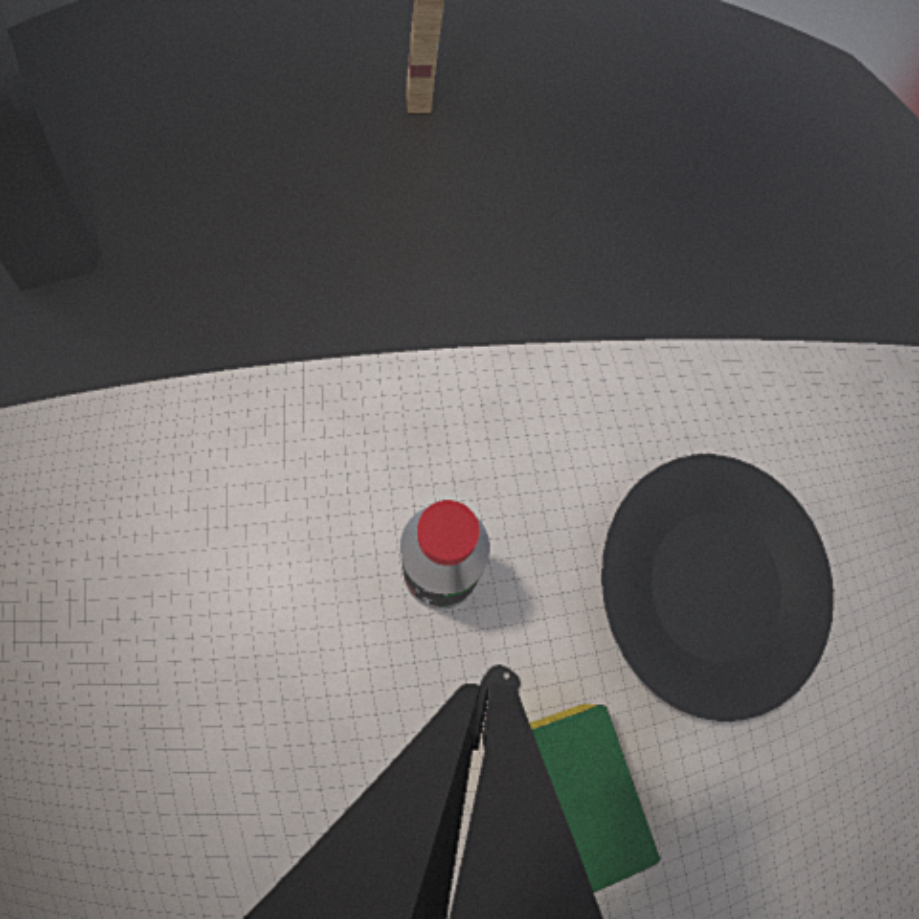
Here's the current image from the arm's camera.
Relative to my fingers, the plate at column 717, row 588 is on my right.
Of the sponge and the bottle, the one with less distance to the fingertips is the bottle.
Measured against the claw, pixel column 600, row 665 lies right.
The lateral correction needed for pixel column 244, row 508 is to the left.
